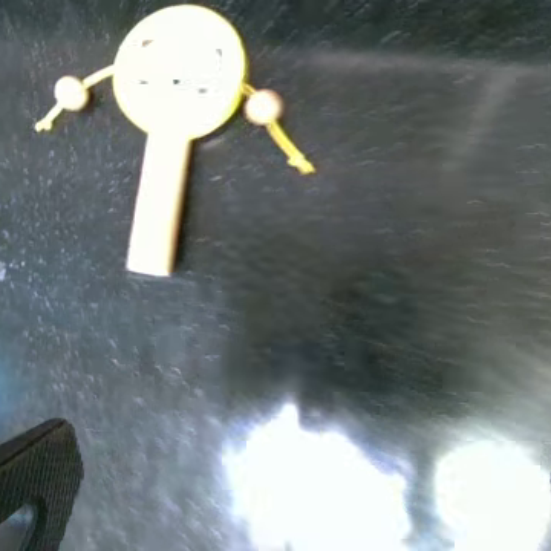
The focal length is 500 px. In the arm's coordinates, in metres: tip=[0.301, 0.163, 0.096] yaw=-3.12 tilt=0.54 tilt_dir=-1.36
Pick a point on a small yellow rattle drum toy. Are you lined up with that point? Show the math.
Small yellow rattle drum toy: at (170, 114)
Spot straight below the gripper: (345, 372)
Offset right in the image ~ -0.066 m
Offset up in the image ~ 0.093 m
Image right, in the arm's axes = (cos(yaw), sin(yaw)) = (cos(-3.12), sin(-3.12)) = (-1.000, -0.022)
Image up, in the arm's axes = (-sin(yaw), cos(yaw)) = (0.022, -1.000)
Move = offset right * image right + offset up * image up = -0.066 * (-1.000, -0.022) + 0.093 * (0.022, -1.000) = (0.068, -0.092) m
Goal = tip + move = (0.301, 0.163) + (0.068, -0.092) = (0.369, 0.071) m
Distance to move = sqrt(0.068**2 + (-0.092)**2) = 0.114 m
Lined up (within 0.02 m)? 0.114 >= 0.02, so no
